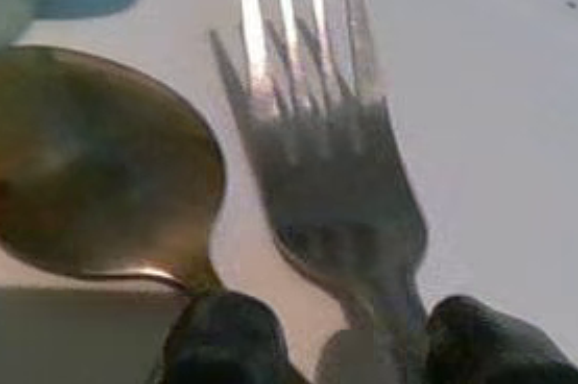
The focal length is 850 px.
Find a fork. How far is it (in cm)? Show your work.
Pixel: (341, 205)
Edge pixels: (266, 211), (405, 173)
Size in the image = sqrt((405 - 266)^2 + (211 - 173)^2) = 144 px
Actual size ≈ 2.6 cm
Distance = focal length * actual size / size in the image = 850 * 2.6 / 144 = 15.3 cm
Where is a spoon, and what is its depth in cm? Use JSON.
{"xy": [90, 170], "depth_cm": 14.7}
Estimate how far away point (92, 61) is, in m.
0.16
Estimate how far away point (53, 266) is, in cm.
14.1
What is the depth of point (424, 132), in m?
0.16
